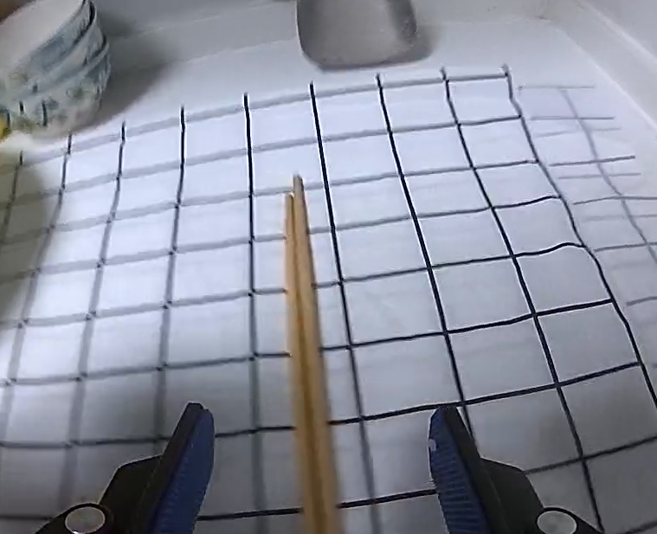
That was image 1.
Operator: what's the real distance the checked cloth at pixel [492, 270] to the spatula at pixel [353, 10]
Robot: 9.3 inches
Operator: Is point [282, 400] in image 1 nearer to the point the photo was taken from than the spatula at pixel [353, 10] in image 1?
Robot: Yep
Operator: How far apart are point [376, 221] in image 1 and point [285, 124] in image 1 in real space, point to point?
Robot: 4.1 inches
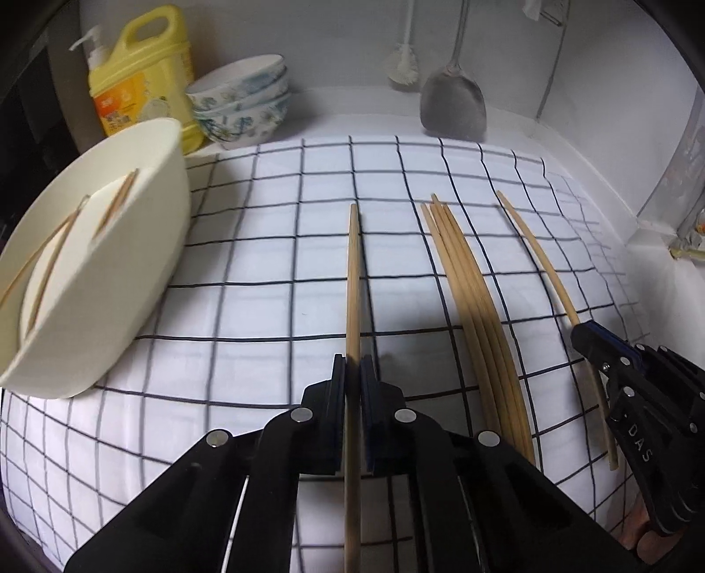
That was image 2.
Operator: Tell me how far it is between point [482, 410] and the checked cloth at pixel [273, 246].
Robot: 6.7 inches
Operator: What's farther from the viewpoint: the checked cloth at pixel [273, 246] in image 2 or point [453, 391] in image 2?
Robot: The checked cloth at pixel [273, 246] in image 2
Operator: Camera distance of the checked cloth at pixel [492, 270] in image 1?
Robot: 10.9 inches
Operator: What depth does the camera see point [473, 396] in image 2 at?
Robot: 5.3 inches
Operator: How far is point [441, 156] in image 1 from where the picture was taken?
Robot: 13.3 inches
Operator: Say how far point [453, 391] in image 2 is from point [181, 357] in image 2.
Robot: 6.3 inches
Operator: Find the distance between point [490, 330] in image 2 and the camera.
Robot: 6.0 inches
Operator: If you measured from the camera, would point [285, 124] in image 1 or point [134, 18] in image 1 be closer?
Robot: Point [285, 124] in image 1
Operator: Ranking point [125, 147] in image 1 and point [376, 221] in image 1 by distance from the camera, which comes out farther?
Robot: Point [125, 147] in image 1
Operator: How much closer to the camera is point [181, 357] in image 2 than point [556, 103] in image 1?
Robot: 8.5 inches
